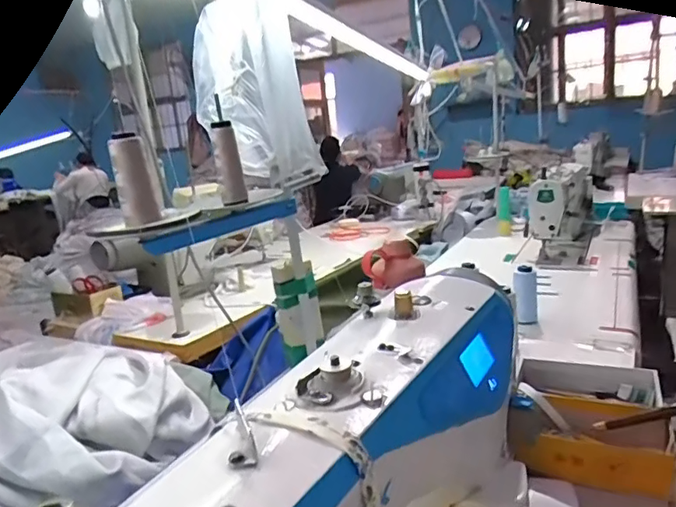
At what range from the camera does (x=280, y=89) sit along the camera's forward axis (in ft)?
2.318

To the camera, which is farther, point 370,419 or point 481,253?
point 481,253

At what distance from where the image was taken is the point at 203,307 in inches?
52.39

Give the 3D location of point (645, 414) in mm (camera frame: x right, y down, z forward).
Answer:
(320, 168, 540)

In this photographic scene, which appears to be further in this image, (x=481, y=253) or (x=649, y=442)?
(x=481, y=253)

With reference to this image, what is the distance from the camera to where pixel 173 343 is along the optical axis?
1079 millimetres

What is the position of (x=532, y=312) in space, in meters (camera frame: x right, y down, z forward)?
(0.378, 0.114, 1.006)

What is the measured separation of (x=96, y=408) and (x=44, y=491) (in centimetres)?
12.0

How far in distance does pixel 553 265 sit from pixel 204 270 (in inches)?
37.63

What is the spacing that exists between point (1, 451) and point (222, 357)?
1.615ft

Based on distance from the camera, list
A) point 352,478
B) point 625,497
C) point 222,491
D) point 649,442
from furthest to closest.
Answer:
point 649,442, point 625,497, point 352,478, point 222,491

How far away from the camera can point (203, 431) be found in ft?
2.922

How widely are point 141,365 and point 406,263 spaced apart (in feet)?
1.659

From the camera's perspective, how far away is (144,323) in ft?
3.869

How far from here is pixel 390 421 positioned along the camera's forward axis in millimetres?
306

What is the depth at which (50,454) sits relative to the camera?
66.6cm

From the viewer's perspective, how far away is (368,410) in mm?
300

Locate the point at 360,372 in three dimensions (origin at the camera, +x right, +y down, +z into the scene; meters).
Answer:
(0.015, 0.078, 0.337)

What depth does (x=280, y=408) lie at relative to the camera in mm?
312

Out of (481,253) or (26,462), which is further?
(481,253)

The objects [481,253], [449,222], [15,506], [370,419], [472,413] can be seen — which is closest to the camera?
[370,419]

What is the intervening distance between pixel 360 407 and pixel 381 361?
6.2cm

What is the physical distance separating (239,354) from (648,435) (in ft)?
2.610
